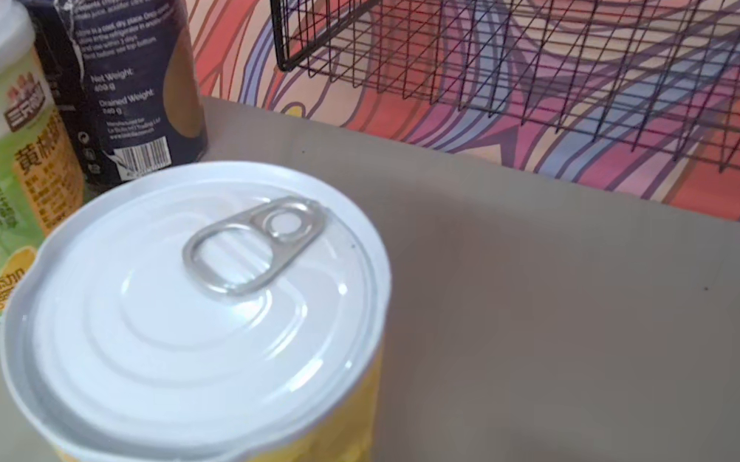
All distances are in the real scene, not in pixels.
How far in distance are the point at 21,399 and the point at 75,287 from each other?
27 mm

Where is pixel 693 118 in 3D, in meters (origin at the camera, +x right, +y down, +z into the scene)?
(0.200, -0.067, 0.388)

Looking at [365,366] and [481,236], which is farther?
[481,236]

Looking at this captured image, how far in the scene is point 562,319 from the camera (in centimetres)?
17.4

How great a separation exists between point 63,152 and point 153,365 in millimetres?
118

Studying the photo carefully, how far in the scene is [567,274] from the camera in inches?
7.42

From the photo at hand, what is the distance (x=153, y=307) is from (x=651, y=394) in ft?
0.444

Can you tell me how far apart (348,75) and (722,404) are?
38.6 cm

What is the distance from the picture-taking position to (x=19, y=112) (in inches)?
5.33

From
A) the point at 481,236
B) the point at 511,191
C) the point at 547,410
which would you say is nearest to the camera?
the point at 547,410

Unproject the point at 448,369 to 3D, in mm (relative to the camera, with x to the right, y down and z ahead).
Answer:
(21, 39, 156)

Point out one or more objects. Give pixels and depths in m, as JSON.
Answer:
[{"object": "dark blue can", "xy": [103, 27], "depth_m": 0.173}, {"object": "short yellow can", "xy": [201, 350], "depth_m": 0.083}, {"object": "grey counter", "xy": [639, 387], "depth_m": 0.157}]

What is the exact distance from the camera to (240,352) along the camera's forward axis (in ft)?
0.273

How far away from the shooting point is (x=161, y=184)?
0.386 feet

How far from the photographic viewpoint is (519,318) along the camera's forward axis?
173 mm

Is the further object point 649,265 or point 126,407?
point 649,265

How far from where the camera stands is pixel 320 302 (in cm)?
9.3

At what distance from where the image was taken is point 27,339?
0.083 m
